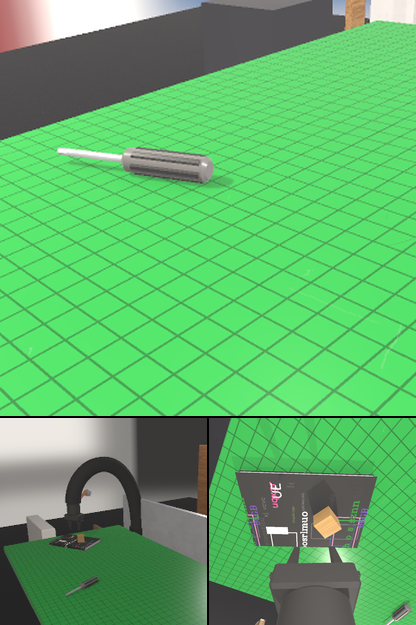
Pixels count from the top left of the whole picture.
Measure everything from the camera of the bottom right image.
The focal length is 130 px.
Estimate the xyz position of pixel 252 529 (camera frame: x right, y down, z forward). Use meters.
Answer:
(-0.109, 0.015, 0.241)

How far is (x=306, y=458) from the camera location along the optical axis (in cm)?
19.1

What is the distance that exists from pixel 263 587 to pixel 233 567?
0.098 metres

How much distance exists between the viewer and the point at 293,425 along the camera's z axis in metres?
0.171

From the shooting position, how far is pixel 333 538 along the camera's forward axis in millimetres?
253

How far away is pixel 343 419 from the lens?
0.550 feet

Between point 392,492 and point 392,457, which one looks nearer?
point 392,457

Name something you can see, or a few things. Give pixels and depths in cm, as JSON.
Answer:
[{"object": "book", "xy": [297, 503], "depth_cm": 21.4}, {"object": "screwdriver", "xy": [400, 613], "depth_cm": 40.5}, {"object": "cube", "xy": [326, 522], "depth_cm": 19.7}]

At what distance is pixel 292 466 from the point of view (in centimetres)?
19.7

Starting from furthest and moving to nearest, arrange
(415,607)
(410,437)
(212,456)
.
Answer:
(212,456) → (415,607) → (410,437)

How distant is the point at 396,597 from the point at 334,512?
1.168 ft

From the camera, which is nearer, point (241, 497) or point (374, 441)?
point (374, 441)

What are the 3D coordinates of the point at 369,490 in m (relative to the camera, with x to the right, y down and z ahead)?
(0.087, -0.048, 0.202)

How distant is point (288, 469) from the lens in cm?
19.9

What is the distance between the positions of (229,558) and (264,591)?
0.145 metres

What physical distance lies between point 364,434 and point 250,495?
0.607ft

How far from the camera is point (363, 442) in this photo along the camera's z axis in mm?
181

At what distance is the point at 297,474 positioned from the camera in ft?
0.624
